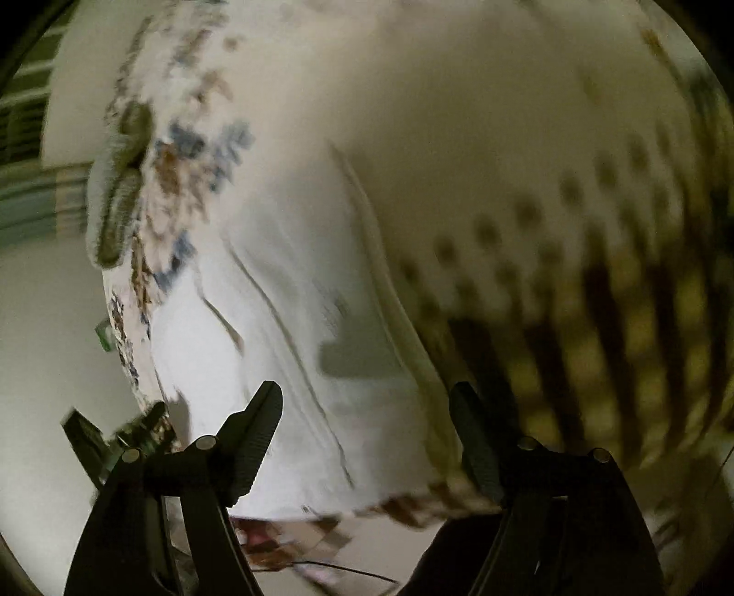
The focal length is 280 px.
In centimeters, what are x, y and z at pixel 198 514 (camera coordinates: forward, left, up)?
(4.1, 3.7, -4.6)

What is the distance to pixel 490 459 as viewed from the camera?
0.065m

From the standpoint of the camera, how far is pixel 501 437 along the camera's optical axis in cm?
7.0

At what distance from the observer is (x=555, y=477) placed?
0.162 ft

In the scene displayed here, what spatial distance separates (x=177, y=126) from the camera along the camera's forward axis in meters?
0.240

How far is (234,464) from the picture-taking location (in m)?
0.064

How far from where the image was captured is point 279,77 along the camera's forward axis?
0.483ft

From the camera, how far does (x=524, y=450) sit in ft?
0.205

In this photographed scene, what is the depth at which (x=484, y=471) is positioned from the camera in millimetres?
67

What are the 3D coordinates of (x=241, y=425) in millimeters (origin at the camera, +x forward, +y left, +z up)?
(81, 41, -39)
